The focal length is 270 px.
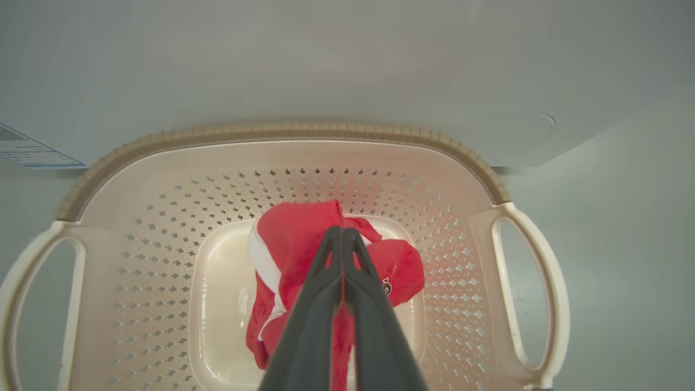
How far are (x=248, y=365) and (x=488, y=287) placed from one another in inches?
8.07

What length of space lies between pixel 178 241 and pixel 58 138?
11.2 centimetres

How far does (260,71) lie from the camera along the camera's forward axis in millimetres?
133

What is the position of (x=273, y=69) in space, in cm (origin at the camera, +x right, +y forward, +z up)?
(-3.7, 13.2, 6.2)

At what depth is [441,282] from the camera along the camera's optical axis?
21.4 cm

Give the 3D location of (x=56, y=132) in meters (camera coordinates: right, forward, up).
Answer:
(-0.199, 0.170, 0.041)

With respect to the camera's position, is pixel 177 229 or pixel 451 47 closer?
pixel 451 47

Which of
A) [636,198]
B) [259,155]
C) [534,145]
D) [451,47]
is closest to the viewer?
[451,47]

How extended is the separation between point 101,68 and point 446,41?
0.17 metres

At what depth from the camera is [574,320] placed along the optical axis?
0.878 ft

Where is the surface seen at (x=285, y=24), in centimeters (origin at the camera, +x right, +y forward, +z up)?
(-2.5, 10.7, 6.9)

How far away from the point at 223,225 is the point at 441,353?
21.6cm

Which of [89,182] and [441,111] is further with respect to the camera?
[441,111]

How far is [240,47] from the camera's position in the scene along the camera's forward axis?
117 millimetres

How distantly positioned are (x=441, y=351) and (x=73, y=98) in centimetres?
29.8

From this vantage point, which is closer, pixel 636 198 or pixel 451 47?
pixel 451 47

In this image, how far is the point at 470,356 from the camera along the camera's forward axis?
6.93 inches

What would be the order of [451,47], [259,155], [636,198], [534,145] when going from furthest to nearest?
[636,198]
[534,145]
[259,155]
[451,47]

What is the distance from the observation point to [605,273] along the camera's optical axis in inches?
11.33

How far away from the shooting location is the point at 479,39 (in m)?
0.12

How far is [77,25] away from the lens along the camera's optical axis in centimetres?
9.8

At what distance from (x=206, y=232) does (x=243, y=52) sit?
0.574ft

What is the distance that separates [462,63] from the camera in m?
0.14
